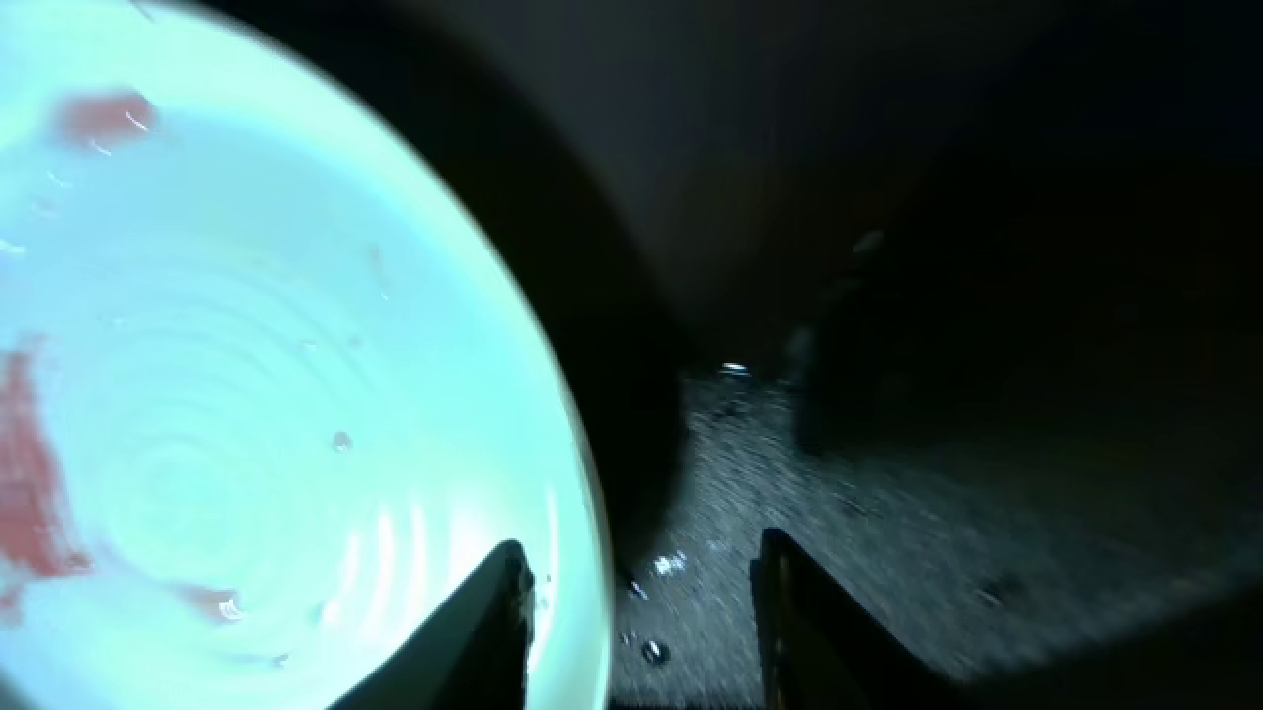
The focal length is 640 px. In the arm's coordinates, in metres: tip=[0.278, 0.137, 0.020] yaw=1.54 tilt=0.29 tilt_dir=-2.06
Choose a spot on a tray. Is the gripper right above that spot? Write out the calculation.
Tray: pixel (948, 492)
Spot straight below the gripper: (661, 501)
Error right in the picture ≈ 0.048 m
Error up in the picture ≈ 0.009 m
Picture right, in the arm's axes = (cos(yaw), sin(yaw)) = (cos(1.54), sin(1.54)) = (0.031, 1.000)
Picture up, in the arm's axes = (-sin(yaw), cos(yaw)) = (-1.000, 0.031)
Move = error right * picture right + error up * picture up = 0.048 * (0.031, 1.000) + 0.009 * (-1.000, 0.031) = (-0.008, 0.048) m
Target = tip + move = (0.278, 0.137) + (-0.008, 0.048) = (0.270, 0.185) m
Length of the move = sqrt((-0.008)^2 + 0.048^2) = 0.049 m
Lined up (within 0.02 m)? 0.049 >= 0.02, so no
